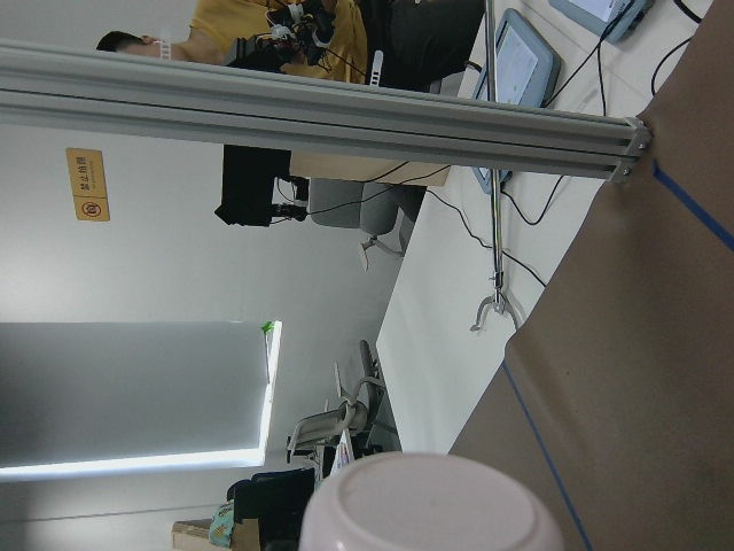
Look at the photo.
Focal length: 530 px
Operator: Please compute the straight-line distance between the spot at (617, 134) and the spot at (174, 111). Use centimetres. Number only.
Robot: 44.3
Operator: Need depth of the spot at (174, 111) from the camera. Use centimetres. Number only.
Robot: 45.2
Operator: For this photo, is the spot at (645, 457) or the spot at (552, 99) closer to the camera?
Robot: spot at (645, 457)
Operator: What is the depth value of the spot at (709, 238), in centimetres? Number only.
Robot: 50.7
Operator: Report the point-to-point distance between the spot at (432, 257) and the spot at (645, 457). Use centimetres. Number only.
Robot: 86.6
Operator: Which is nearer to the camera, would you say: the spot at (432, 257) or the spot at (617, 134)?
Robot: spot at (617, 134)
